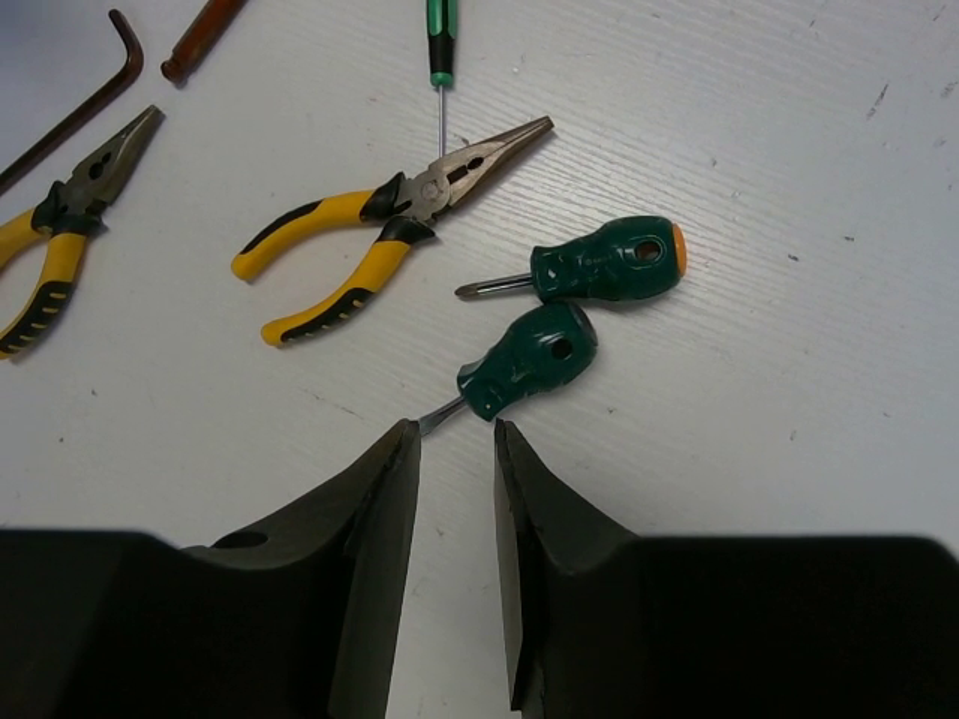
### Out of the thin screwdriver seen at column 441, row 78 and the small green-and-black-handled screwdriver seen at column 634, row 258, which is farther from where the gripper's fingertips are?
thin screwdriver

### If you use the thin dark hex key seen at column 125, row 78 as a reference, is the small green-and-black-handled screwdriver seen at column 634, row 258 on the left or the right in the photo?
right

### Which way does the thin dark hex key seen at column 125, row 78 have to go in the picture to reach the small green-and-black-handled screwdriver seen at column 634, row 258? Up or down?
down

